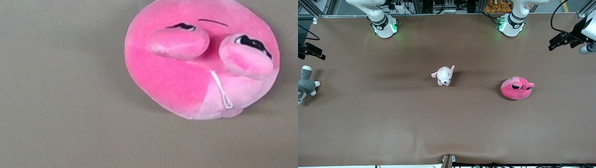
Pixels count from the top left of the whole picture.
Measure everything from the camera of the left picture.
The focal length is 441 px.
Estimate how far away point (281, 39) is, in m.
0.588
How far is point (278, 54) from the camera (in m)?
0.552
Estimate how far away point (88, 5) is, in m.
0.588
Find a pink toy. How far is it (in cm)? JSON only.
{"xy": [200, 57], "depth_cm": 45.7}
